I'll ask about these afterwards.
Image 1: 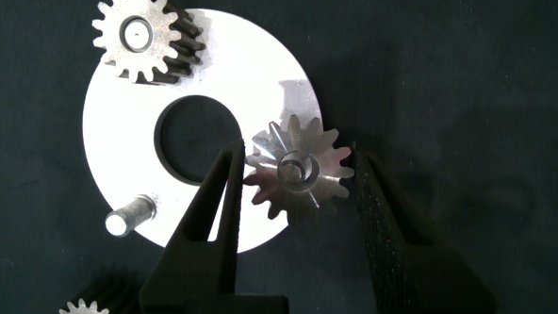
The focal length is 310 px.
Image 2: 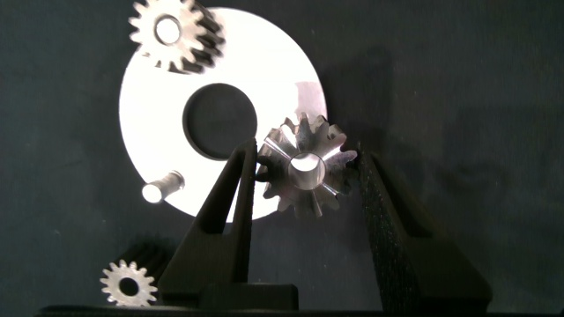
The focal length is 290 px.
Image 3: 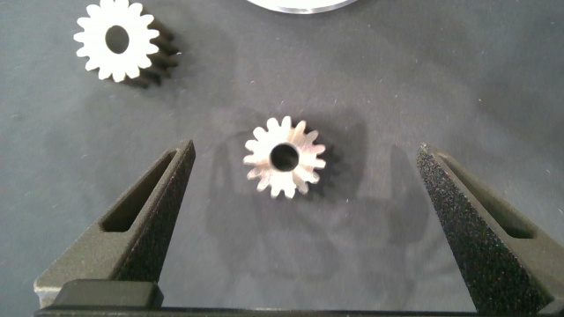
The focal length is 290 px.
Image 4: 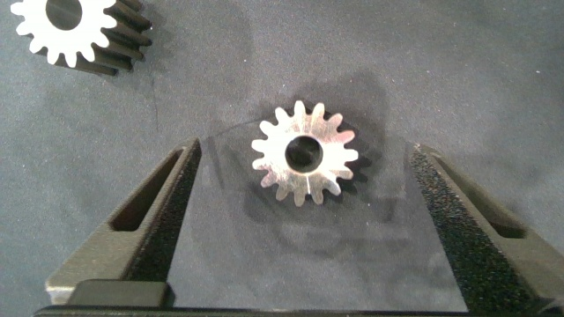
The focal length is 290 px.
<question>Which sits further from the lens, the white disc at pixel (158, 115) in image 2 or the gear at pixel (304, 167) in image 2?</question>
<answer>The white disc is further away.</answer>
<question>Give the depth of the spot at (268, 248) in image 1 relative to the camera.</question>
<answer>Its depth is about 7.2 inches.</answer>
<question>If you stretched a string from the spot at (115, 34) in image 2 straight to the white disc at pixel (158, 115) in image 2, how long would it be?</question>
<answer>roughly 2.3 inches</answer>
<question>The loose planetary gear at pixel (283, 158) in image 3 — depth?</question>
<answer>Maybe 6.3 inches.</answer>
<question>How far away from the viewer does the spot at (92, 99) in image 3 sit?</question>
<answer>About 6.6 inches from the camera.</answer>
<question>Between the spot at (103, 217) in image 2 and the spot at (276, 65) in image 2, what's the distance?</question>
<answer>Estimated: 6.7 inches.</answer>
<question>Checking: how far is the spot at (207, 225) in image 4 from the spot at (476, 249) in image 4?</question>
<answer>Roughly 4.5 inches.</answer>
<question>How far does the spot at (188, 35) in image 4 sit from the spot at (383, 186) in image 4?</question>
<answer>Straight line: 4.6 inches.</answer>
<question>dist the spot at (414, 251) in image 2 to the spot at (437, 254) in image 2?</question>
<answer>Around 0.2 inches.</answer>
